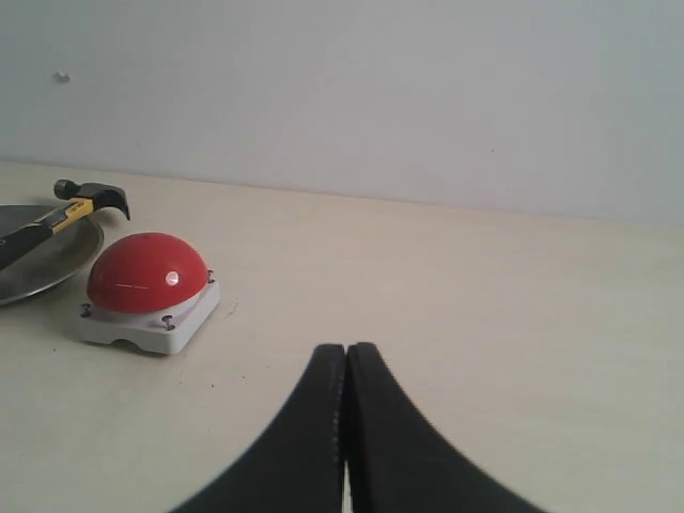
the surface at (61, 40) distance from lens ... 641 millimeters
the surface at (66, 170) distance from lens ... 716 millimeters
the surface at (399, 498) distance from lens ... 63 millimeters
